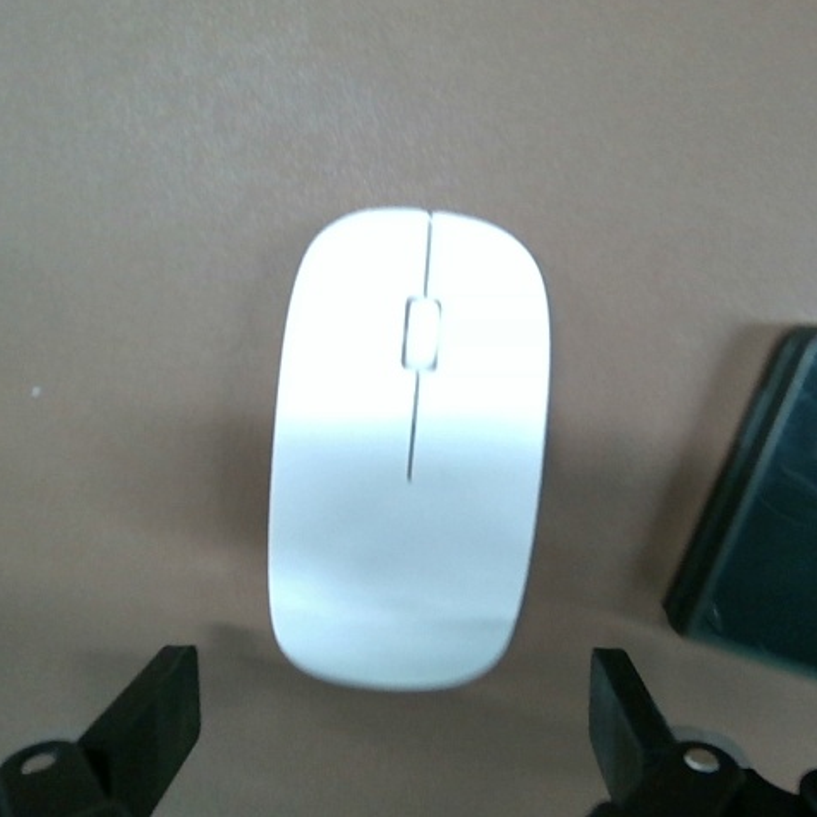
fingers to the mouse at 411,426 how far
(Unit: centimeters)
6.5
